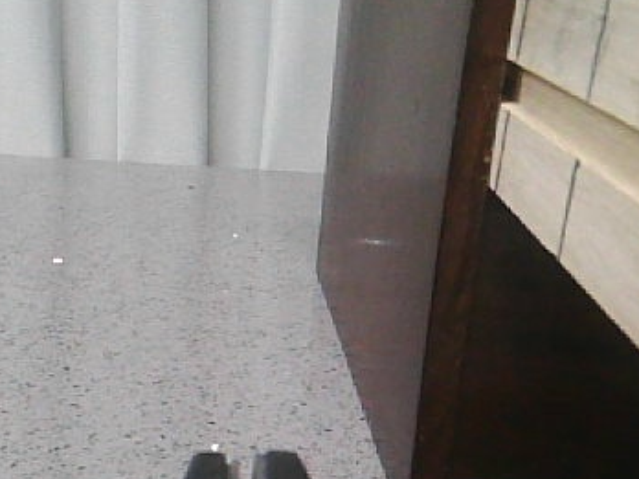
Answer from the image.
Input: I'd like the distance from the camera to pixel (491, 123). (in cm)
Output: Pixel (491, 123) lies at roughly 25.8 centimeters from the camera.
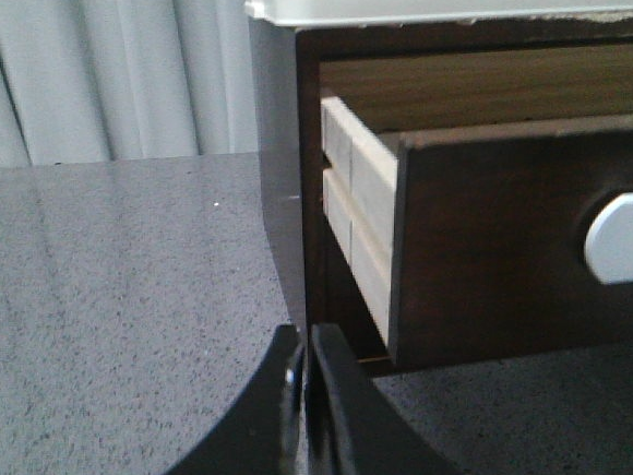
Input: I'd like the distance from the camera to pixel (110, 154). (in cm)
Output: Pixel (110, 154) lies at roughly 75.8 centimeters from the camera.
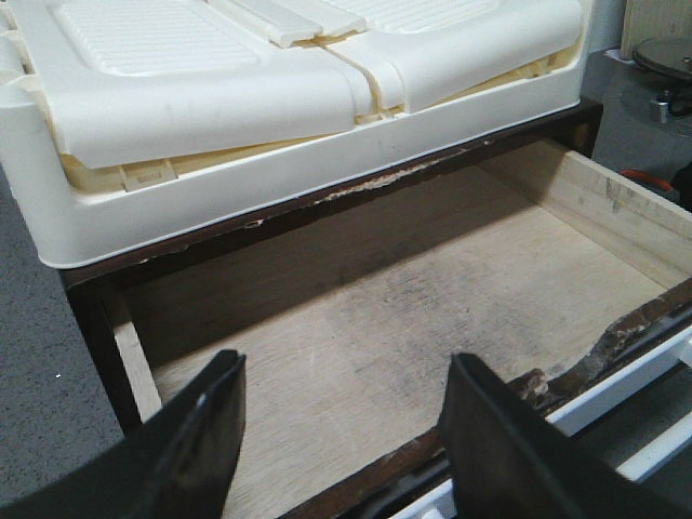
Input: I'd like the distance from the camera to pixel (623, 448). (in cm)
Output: Pixel (623, 448) lies at roughly 38.5 centimeters from the camera.
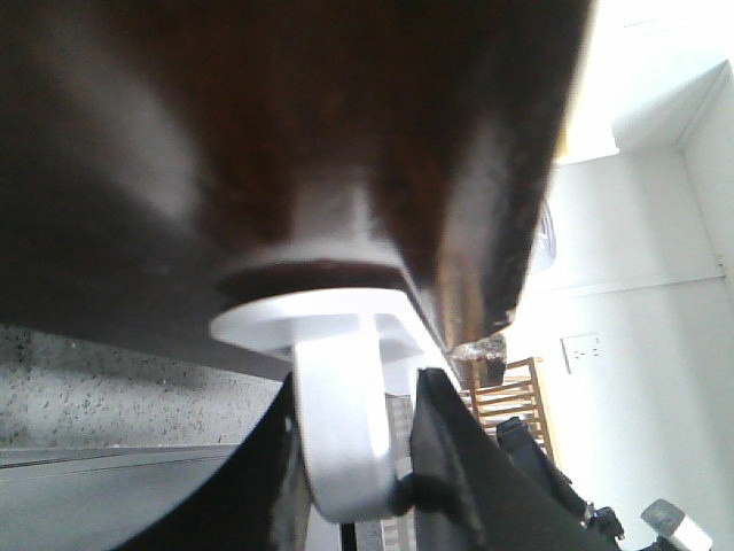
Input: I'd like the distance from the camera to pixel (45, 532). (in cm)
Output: Pixel (45, 532) lies at roughly 24.4 centimeters from the camera.
